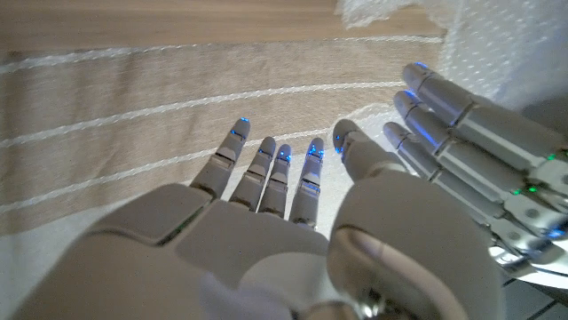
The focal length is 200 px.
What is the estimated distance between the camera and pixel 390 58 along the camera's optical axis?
0.54m

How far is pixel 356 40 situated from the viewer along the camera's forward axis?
0.50m

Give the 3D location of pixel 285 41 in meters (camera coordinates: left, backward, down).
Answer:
(0.005, -0.447, -0.263)

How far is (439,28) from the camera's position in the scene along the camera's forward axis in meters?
0.50

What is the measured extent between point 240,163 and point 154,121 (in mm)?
198

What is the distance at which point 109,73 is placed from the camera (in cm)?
37.2

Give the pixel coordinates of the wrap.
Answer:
[506, 44]

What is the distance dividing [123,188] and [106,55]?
246mm

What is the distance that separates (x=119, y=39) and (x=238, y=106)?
0.22m

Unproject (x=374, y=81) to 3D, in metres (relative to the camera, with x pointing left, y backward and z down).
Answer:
(-0.243, -0.549, -0.220)

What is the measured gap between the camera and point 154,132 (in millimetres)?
421

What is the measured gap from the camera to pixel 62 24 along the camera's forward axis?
252 mm

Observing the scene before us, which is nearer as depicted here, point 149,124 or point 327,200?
point 149,124

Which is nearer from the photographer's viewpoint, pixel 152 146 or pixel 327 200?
pixel 152 146

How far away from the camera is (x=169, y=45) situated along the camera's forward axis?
1.255ft

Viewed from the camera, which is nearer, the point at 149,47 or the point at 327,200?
the point at 149,47

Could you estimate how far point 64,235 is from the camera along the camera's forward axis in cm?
42.4

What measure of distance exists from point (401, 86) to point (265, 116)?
1.357ft
